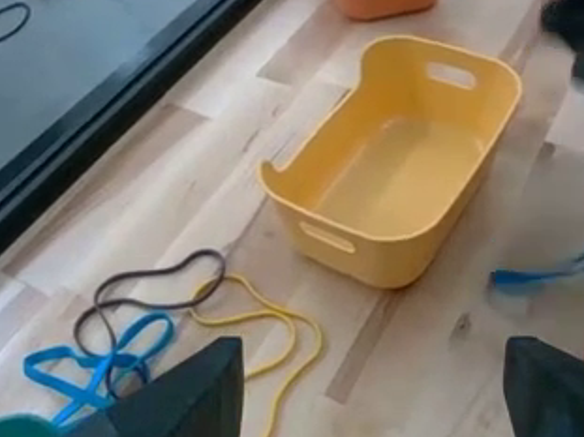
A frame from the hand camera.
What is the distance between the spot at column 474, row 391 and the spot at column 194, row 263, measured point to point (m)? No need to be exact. 0.18
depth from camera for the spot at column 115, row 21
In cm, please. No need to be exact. 219
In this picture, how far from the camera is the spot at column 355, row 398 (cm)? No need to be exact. 30
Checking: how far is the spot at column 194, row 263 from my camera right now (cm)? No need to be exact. 37
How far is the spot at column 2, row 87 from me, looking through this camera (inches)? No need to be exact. 80
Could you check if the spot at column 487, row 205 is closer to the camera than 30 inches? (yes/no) Yes
